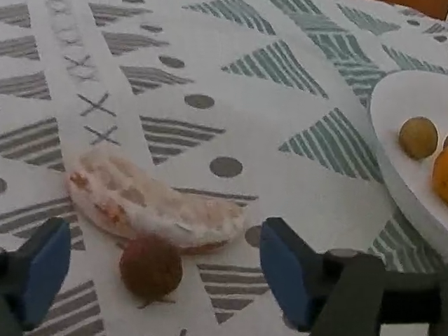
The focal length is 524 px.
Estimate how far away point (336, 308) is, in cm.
7.8
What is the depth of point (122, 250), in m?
0.209
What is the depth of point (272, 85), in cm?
34.9
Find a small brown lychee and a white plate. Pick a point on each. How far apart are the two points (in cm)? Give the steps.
Small brown lychee: pixel (150, 266), depth ≈ 20.1 cm
White plate: pixel (404, 99), depth ≈ 33.0 cm
Offset across the image ≈ 18.1 cm
Depth offset = 33.0 − 20.1 = 12.9 cm
Distance = √(offset across the image² + depth offset²) = √(18.1² + 12.9²) = 22.2 cm
